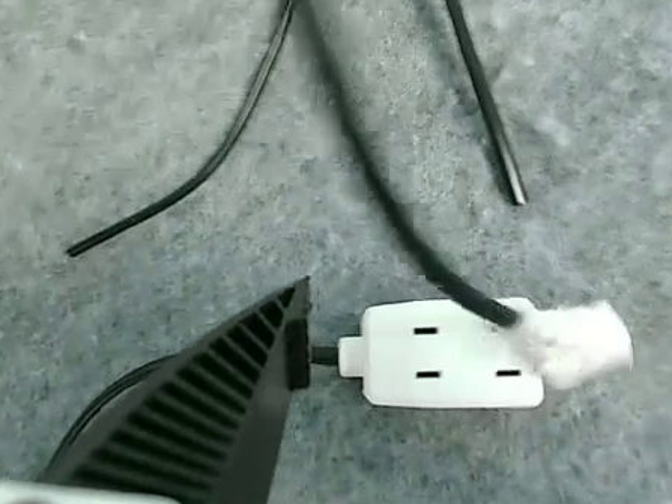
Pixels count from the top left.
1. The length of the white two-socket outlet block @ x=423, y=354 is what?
2.0 inches.
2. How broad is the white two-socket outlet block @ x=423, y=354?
1.1 inches.
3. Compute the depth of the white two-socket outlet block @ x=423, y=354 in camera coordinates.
7.5 inches.
